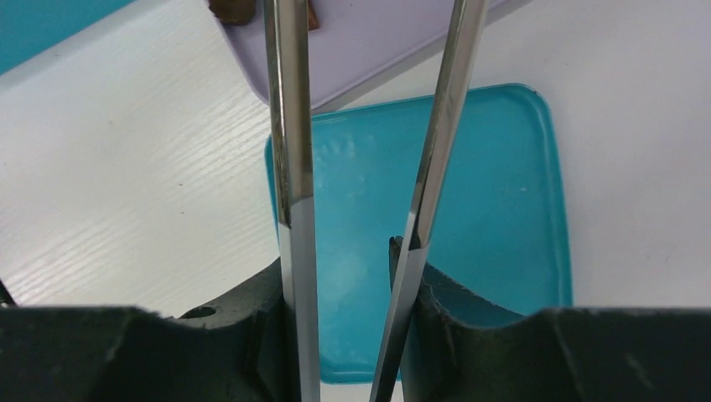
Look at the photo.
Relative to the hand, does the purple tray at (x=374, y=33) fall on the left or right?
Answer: right
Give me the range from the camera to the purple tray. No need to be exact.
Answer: ~24 cm
